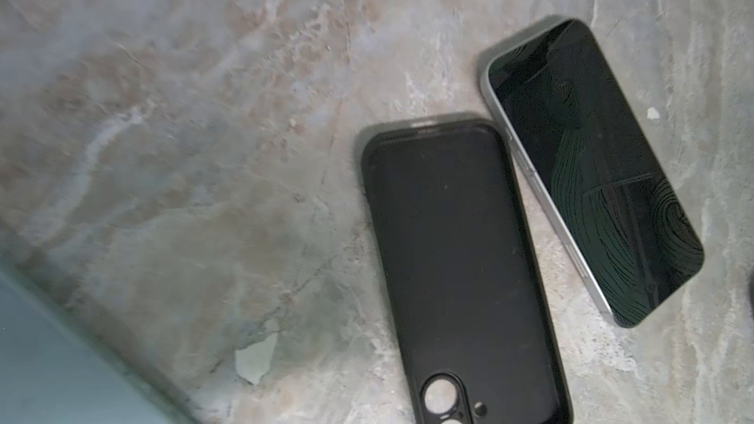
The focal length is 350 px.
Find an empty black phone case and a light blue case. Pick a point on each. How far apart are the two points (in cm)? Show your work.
Empty black phone case: pixel (462, 290), depth ≈ 17.0 cm
Light blue case: pixel (41, 392), depth ≈ 13.2 cm
Offset in the image plane ≈ 16.9 cm
Depth offset = 17.0 − 13.2 = 3.8 cm
Distance = √(offset in the image plane² + depth offset²) = √(16.9² + 3.8²) = 17.3 cm
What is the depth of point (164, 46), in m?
0.154
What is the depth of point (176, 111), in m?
0.152
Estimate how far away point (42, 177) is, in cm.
14.0
